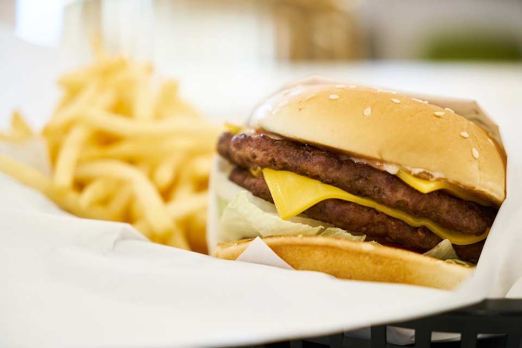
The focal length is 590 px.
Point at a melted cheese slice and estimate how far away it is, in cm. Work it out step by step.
Location: (316, 191)
Edge pixels: (266, 181), (484, 238)
Size in pixels = sqrt((484 - 266)**2 + (238 - 181)**2) = 225 px
Real size ~ 8.5 cm
Depth = focal length * real size / size in pixels = 590 * 8.5 / 225 = 22.3 cm
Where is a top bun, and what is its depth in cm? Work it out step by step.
Location: (389, 134)
Edge pixels: (267, 99), (504, 164)
Size in pixels = sqrt((504 - 267)**2 + (164 - 99)**2) = 246 px
Real size ~ 9.0 cm
Depth = focal length * real size / size in pixels = 590 * 9.0 / 246 = 21.6 cm
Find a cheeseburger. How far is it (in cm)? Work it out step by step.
Location: (361, 186)
Edge pixels: (219, 168), (502, 201)
Size in pixels = sqrt((502 - 219)**2 + (201 - 168)**2) = 285 px
Real size ~ 10.6 cm
Depth = focal length * real size / size in pixels = 590 * 10.6 / 285 = 21.9 cm
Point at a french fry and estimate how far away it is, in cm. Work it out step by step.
Location: (140, 194)
Edge pixels: (98, 160), (189, 247)
Size in pixels = sqrt((189 - 98)**2 + (247 - 160)**2) = 126 px
Real size ~ 6.1 cm
Depth = focal length * real size / size in pixels = 590 * 6.1 / 126 = 28.6 cm
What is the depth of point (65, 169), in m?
0.291
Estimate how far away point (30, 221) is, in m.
0.229
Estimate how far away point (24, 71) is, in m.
0.372
